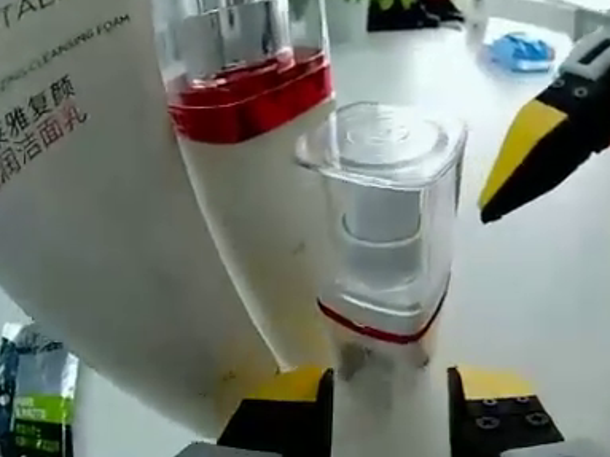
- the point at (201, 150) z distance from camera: 2.7 inches.
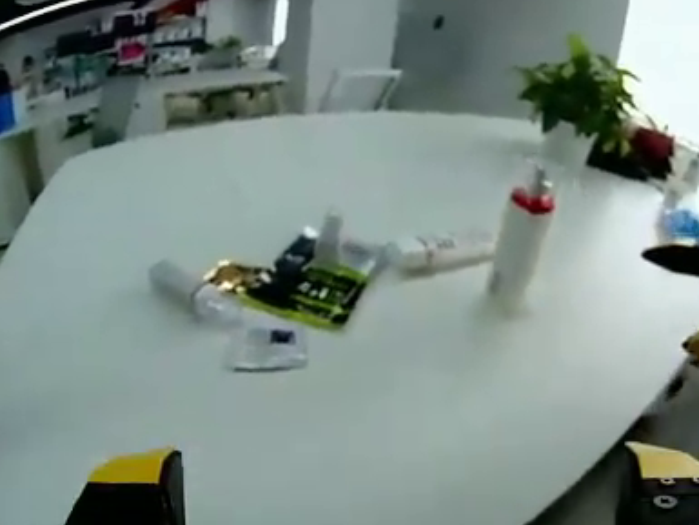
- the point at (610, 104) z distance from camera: 31.1 inches.
